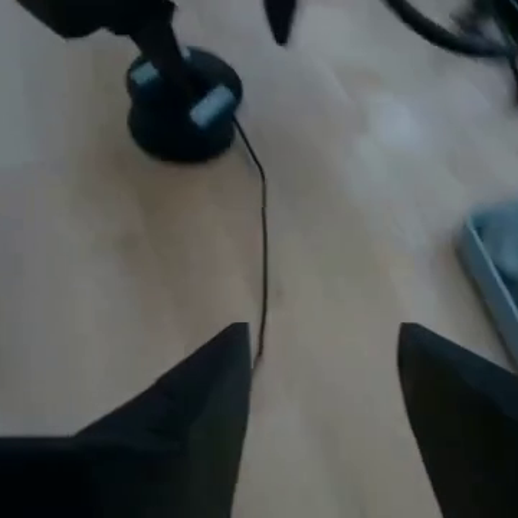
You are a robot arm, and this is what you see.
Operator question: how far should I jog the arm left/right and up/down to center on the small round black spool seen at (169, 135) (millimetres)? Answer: left: 77 millimetres and up: 28 millimetres
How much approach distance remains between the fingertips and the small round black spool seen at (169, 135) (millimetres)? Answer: 186 millimetres
